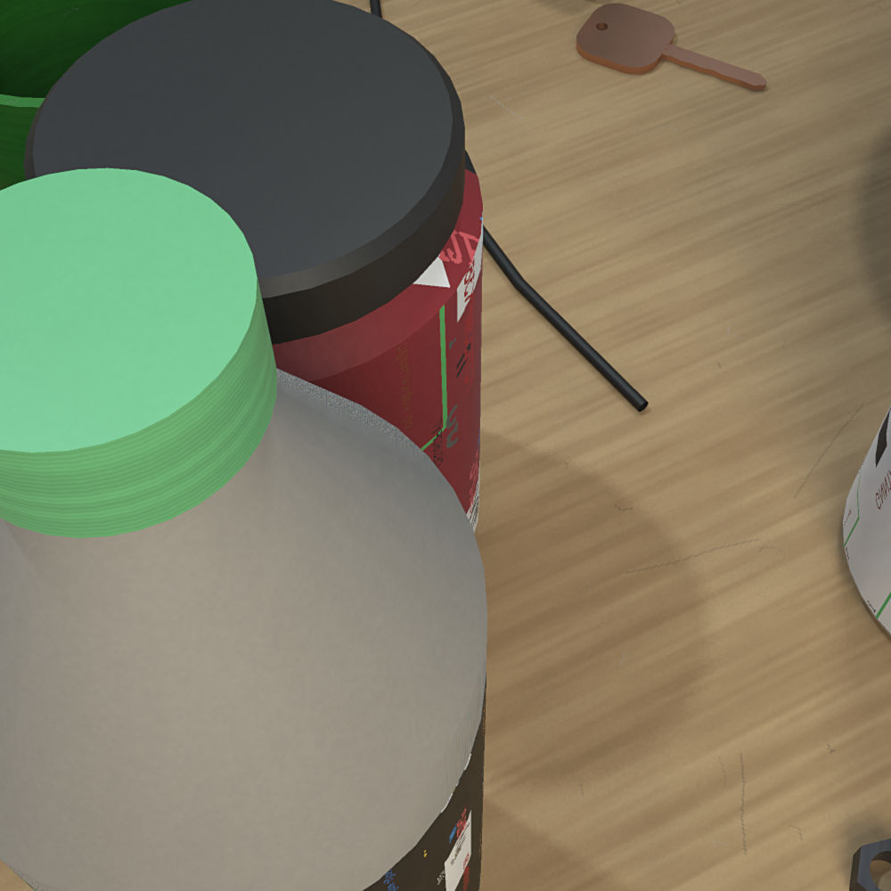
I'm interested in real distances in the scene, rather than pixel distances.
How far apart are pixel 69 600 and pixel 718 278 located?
0.26m

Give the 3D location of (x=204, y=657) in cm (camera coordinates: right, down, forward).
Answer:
(-2.3, 2.0, 11.6)

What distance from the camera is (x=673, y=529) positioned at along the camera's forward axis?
0.30 metres

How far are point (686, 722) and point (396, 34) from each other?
0.16 metres

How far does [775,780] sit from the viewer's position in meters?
0.27

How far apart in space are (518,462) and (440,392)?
0.09 m

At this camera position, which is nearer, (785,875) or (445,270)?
(445,270)

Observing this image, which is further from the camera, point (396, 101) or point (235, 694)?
point (396, 101)

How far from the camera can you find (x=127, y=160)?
19.7 cm

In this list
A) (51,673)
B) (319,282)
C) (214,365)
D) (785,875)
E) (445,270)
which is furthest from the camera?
(785,875)

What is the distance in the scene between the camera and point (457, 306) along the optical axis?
0.693ft

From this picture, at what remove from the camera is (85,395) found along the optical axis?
0.10 m

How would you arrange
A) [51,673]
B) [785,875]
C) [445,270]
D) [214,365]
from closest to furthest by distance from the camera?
1. [214,365]
2. [51,673]
3. [445,270]
4. [785,875]

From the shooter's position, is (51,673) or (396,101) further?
(396,101)

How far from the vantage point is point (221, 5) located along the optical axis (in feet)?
0.71

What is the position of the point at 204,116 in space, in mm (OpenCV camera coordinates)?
(-39, -54, 202)

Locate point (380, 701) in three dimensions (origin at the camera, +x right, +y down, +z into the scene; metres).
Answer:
(-0.007, 0.027, 0.130)

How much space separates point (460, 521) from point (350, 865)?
4.1cm

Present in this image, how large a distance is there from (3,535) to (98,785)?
0.090 feet

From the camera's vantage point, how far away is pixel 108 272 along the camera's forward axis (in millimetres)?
103

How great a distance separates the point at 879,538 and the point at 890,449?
0.071 ft

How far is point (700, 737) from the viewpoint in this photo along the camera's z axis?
0.27m

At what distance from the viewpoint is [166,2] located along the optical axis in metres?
0.32
